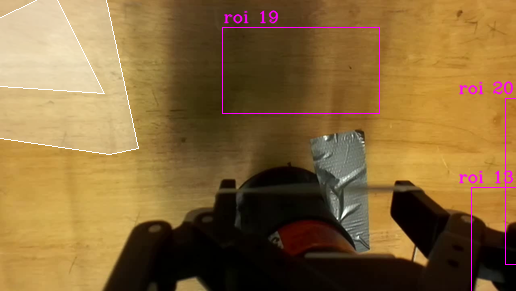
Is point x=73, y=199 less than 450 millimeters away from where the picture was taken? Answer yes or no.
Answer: yes
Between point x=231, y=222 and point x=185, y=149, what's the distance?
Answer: 143 millimeters
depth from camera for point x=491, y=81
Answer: 266 millimeters
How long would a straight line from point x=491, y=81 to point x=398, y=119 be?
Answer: 92 millimeters
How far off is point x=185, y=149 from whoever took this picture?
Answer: 245 millimeters
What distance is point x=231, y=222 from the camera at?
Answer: 114 millimeters
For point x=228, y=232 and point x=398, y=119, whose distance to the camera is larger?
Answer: point x=398, y=119
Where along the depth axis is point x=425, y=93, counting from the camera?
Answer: 261 millimeters
